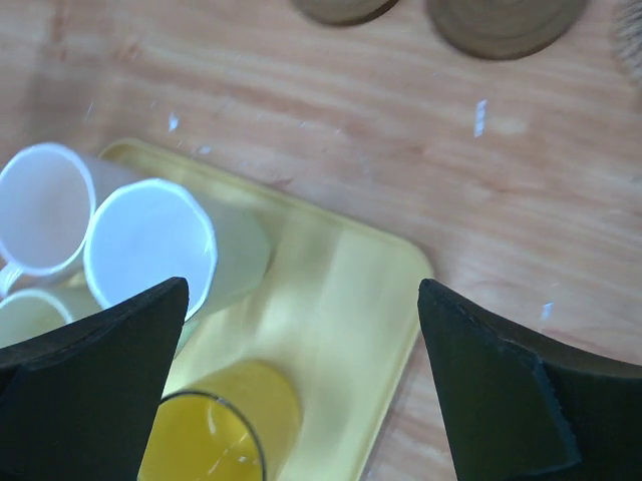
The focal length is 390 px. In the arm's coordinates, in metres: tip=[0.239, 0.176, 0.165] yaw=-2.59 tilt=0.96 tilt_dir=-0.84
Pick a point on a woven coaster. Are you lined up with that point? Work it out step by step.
Woven coaster: pixel (487, 29)
Spot straight below the gripper: (356, 277)
Offset right in the image ~ 0.095 m
Offset up in the image ~ 0.175 m
Image right, in the arm's axes = (cos(yaw), sin(yaw)) = (cos(-2.59), sin(-2.59)) = (-0.852, -0.524)
Image up, in the arm's axes = (-sin(yaw), cos(yaw)) = (0.524, -0.852)
Move = offset right * image right + offset up * image up = 0.095 * (-0.852, -0.524) + 0.175 * (0.524, -0.852) = (0.011, -0.199) m
New position = tip + move = (0.239, 0.176) + (0.011, -0.199) = (0.250, -0.023) m
Distance to move = sqrt(0.011**2 + (-0.199)**2) = 0.199 m
Lined up (within 0.02 m)? 0.199 >= 0.02, so no
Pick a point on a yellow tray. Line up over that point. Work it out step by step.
Yellow tray: pixel (331, 315)
Spot straight below the gripper: (356, 277)
Offset right in the image ~ -0.019 m
Offset up in the image ~ -0.029 m
Image right, in the arm's axes = (cos(yaw), sin(yaw)) = (cos(-2.59), sin(-2.59)) = (-0.852, -0.524)
Image up, in the arm's axes = (-sin(yaw), cos(yaw)) = (0.524, -0.852)
Move = offset right * image right + offset up * image up = -0.019 * (-0.852, -0.524) + (-0.029) * (0.524, -0.852) = (0.001, 0.035) m
New position = tip + move = (0.239, 0.176) + (0.001, 0.035) = (0.240, 0.211) m
Distance to move = sqrt(0.001**2 + 0.035**2) = 0.035 m
Already lined up (within 0.02 m)? 0.035 >= 0.02, so no
